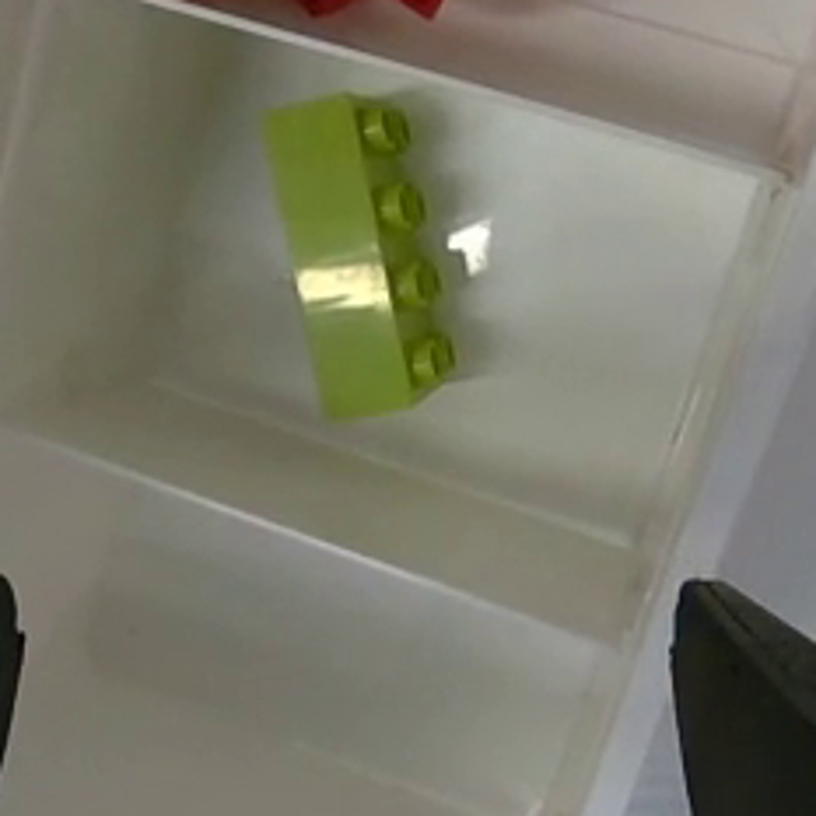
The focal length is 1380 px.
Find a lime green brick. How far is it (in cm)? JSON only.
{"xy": [365, 271], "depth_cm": 27.4}
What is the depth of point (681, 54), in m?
0.282
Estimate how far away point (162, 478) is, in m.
0.261
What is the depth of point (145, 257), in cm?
30.6
